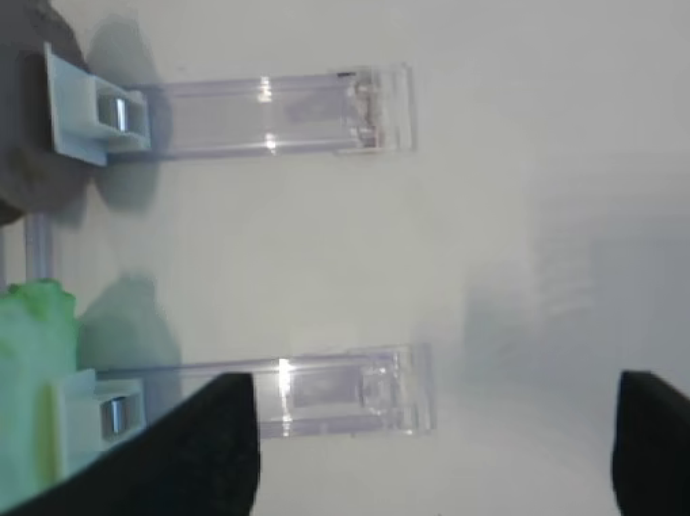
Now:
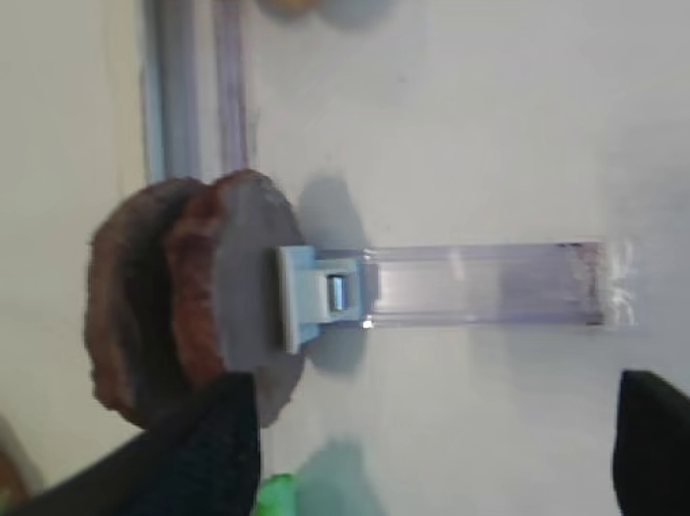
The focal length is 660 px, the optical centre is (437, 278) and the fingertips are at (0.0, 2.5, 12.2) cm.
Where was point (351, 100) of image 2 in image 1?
out of view
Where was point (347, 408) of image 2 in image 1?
[141, 245]
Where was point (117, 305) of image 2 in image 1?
out of view
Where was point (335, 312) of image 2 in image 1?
[111, 127]
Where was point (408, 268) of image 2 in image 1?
[198, 103]
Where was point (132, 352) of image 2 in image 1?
out of view
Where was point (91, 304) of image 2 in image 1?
out of view
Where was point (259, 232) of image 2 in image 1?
[24, 31]
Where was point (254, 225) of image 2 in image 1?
[16, 22]
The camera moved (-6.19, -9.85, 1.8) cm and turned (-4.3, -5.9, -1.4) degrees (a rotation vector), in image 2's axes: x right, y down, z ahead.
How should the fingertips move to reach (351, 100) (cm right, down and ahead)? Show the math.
In image 1: out of view, so can't triangulate
Depth by eye ~ 28.2 cm
Right of the camera = (x - centre x) * depth / focal length = (351 - 437) * 28.2 / 660 = -3.7 cm
Down from the camera = (y - centre y) * depth / focal length = (100 - 278) * 28.2 / 660 = -7.6 cm
Offset = (right, down, depth) - fingertips = (-3.7, -7.6, 28.2) - (0.0, 2.5, 12.2) = (-3.7, -10.1, 16.0) cm
Is that point where the fingertips would close? no
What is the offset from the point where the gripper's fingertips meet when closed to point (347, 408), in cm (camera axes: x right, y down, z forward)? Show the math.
In image 1: (141, 245)
Lens distortion: small
With the camera's turn undone = (141, 245) rotated by (4.3, 5.9, 1.4) degrees = (219, 191)
Shift in y = 191 - 408 = -217 px
Pixels from centre = 191 - 278 = -87 px
Depth = (focal length * move down - pixels from centre * move ahead) / shift = (660 * (-9.85) - (-87) * 1.8) / (-217) = (-6501 - (-156.6)) / (-217) = -6344.4 / (-217) = 29.2 cm
Right of the camera = (x - centre x) * depth / focal length = (347 - 437) * 29.2 / 660 = -4.0 cm
Down from the camera = (y - centre y) * depth / focal length = (408 - 278) * 29.2 / 660 = 5.8 cm
Offset = (right, down, depth) - fingertips = (-4.0, 5.8, 29.2) - (0.0, 2.5, 12.2) = (-4.0, 3.3, 17.0) cm
Is that point where the fingertips would close? no
